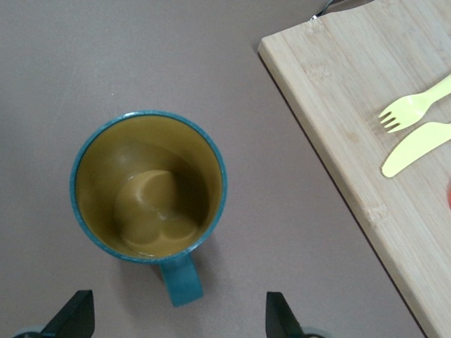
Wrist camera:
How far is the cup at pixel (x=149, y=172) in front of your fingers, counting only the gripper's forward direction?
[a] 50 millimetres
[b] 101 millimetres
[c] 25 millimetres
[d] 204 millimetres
b
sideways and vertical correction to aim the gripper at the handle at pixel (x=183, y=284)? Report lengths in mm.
right 2 millimetres, then up 12 millimetres
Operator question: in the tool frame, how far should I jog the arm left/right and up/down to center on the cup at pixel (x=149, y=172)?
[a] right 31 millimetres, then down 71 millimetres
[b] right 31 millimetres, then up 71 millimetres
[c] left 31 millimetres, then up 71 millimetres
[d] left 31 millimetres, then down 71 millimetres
c
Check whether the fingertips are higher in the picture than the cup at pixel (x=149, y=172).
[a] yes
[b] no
b
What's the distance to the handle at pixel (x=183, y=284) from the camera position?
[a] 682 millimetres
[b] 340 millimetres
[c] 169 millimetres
c
